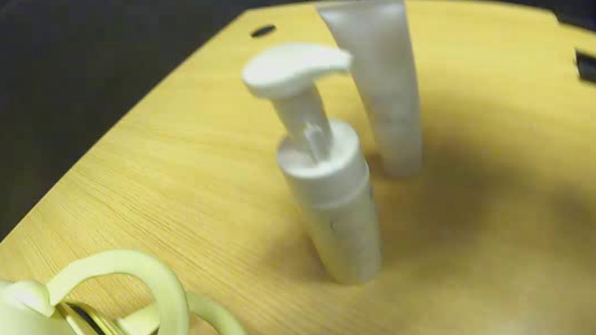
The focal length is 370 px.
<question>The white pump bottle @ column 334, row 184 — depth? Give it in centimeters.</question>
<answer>Its depth is about 17.9 cm.</answer>
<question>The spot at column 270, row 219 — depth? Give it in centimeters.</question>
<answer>Its depth is about 33.0 cm.</answer>
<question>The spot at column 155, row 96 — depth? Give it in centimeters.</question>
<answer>Its depth is about 63.4 cm.</answer>
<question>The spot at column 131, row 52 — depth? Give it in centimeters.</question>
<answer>Its depth is about 60.5 cm.</answer>
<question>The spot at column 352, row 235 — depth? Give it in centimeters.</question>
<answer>Its depth is about 21.1 cm.</answer>
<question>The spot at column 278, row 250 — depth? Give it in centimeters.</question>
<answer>Its depth is about 30.0 cm.</answer>
